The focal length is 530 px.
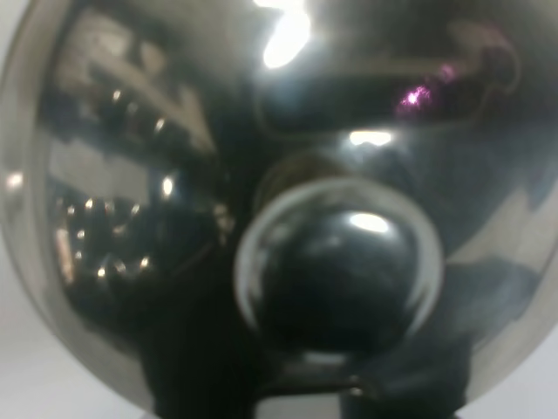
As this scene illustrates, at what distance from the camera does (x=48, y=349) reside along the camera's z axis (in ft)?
0.873
